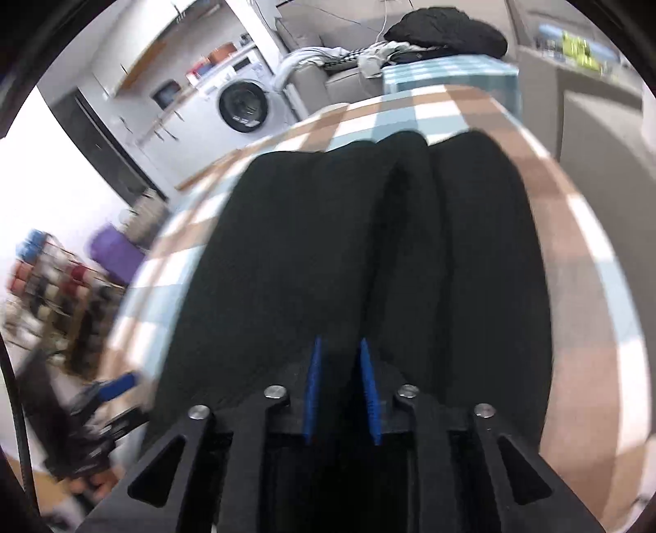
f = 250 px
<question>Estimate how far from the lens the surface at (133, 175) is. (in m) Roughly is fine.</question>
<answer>2.62 metres</answer>
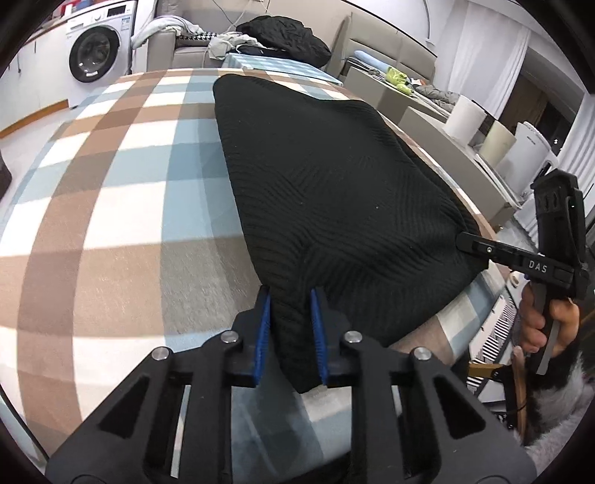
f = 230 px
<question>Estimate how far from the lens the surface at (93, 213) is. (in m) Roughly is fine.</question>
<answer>0.15 metres</answer>
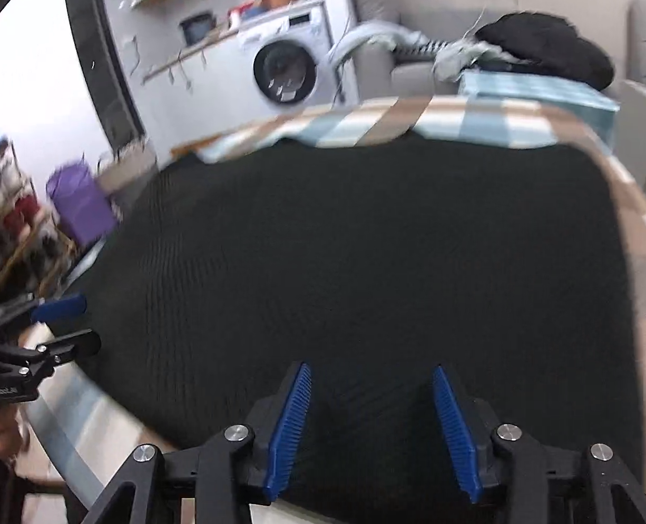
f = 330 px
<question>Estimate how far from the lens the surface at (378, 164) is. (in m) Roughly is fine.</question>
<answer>0.31 metres</answer>
